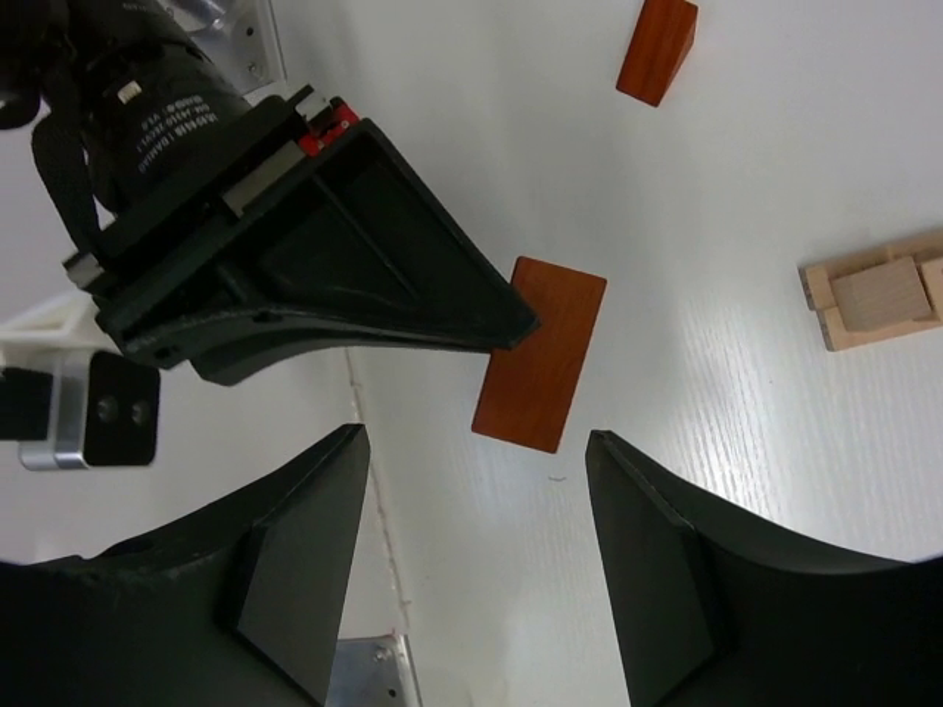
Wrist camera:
- Along the gripper's axis, how far is the arch block near (541, 354) ahead of the jaws? Report lengths in meters. Tell me briefly.
- The arch block near (541, 354): 0.043 m.
- Say whether the arm needs to shift left or right to align with the arch block near (541, 354). Tell me briefly.
- Right, judging by the image.
